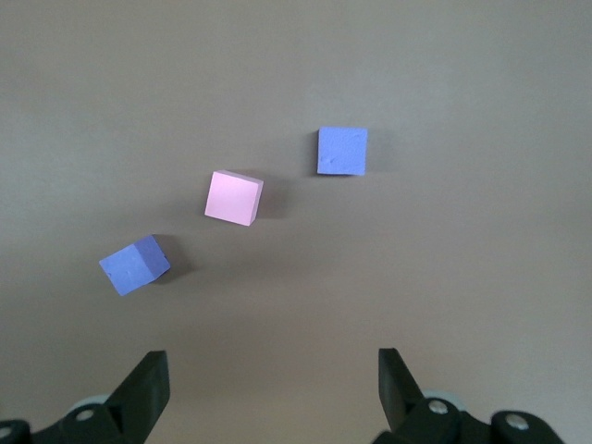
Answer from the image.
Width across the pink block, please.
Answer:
About 2.6 inches.
